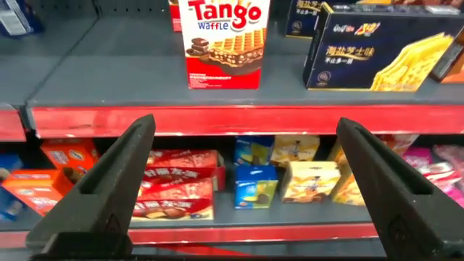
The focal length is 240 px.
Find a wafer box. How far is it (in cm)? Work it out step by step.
Position in the image: (375, 51)
Edges: (311, 46), (446, 49)
Apparent span = √((446 - 311)² + (49 - 46)²) = 135 px
Real span ≈ 15.9 cm
Depth = focal length × real span / apparent span = 240 × 15.9 / 135 = 28.3 cm
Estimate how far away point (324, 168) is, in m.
0.520
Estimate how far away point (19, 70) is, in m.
0.326
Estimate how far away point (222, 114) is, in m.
0.287
